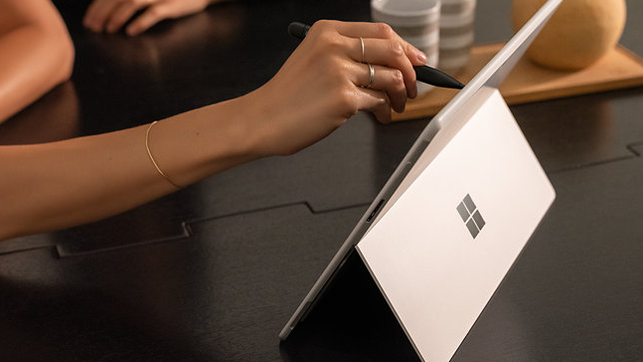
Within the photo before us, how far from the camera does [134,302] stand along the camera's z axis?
0.83 metres

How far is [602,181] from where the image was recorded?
1007mm

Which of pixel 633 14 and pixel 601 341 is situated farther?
pixel 633 14

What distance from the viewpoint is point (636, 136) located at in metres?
1.10

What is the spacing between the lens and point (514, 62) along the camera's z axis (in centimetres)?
88

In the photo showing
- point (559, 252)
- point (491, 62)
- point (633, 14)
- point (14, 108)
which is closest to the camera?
point (491, 62)

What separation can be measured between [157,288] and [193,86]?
0.48m

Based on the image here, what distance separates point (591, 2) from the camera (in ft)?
3.84

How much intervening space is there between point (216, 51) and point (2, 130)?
0.38 m

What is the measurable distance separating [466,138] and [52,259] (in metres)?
0.46

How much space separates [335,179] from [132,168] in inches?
11.5

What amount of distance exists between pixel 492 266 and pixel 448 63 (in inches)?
20.1

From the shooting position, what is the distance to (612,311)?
79cm

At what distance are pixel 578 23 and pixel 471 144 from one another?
466 mm

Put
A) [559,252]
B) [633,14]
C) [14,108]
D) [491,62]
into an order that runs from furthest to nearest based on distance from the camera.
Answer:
[633,14] > [14,108] > [559,252] > [491,62]

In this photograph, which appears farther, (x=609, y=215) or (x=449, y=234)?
(x=609, y=215)

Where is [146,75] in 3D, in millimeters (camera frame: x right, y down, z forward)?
(-272, -165, 1300)

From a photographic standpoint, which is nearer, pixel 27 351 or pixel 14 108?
pixel 27 351

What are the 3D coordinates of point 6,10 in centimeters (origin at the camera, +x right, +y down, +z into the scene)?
(-50, -27, 133)

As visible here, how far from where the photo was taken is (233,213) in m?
0.97

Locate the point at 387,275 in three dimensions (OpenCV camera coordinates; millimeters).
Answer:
(54, 79, 689)

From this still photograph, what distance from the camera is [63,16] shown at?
5.09 ft

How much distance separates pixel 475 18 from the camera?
145 cm
